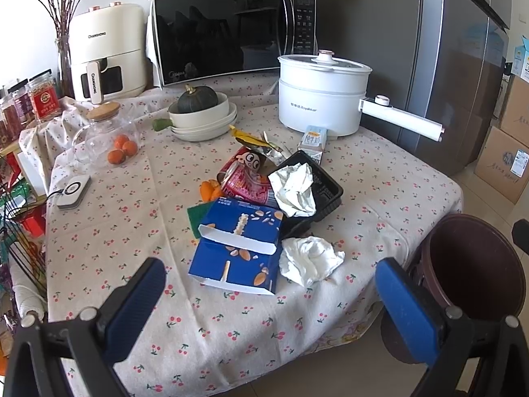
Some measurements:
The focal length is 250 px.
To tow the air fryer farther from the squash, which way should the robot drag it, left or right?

Left.

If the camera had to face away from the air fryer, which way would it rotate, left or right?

Right.

